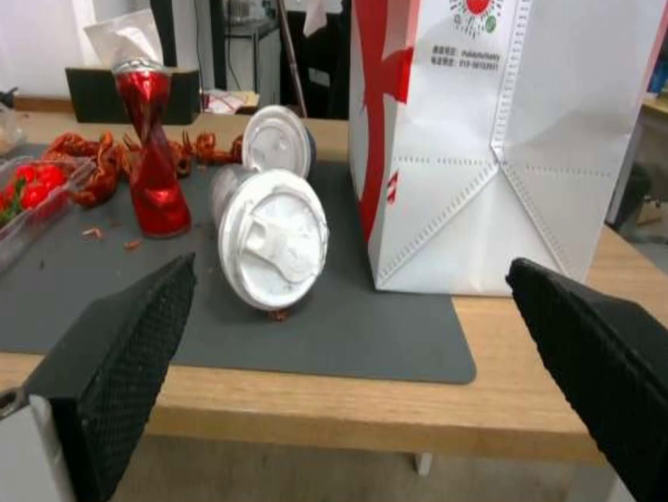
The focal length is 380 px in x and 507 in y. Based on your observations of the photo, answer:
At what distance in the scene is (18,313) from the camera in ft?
1.000

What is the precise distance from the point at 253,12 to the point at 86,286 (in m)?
1.939

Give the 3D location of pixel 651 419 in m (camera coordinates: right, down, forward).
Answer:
(0.061, 0.024, 0.074)

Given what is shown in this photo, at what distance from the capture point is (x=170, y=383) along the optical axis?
0.257 metres

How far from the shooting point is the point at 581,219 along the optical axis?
1.092ft

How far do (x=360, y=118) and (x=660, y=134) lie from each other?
130.6cm

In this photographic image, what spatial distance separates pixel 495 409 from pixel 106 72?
774 mm

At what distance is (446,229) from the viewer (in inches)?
13.16

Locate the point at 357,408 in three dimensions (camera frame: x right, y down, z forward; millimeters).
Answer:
(15, 79, 254)

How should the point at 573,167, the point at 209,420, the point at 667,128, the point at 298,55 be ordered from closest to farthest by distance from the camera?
the point at 209,420
the point at 573,167
the point at 667,128
the point at 298,55

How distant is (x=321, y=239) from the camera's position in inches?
12.29

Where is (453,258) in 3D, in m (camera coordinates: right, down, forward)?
(0.107, 0.005, 0.344)

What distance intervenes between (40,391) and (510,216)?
1.119 ft

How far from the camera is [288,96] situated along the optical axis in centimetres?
272.3

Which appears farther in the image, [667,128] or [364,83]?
[667,128]

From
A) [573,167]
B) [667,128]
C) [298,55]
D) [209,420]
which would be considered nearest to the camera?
[209,420]

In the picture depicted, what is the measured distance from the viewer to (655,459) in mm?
74

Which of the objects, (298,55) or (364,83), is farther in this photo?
(298,55)

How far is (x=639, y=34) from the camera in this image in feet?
0.932

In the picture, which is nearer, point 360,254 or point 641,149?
point 360,254

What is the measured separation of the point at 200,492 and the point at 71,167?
0.782 metres

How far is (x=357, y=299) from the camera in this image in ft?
1.124

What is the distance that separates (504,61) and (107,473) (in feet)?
1.035
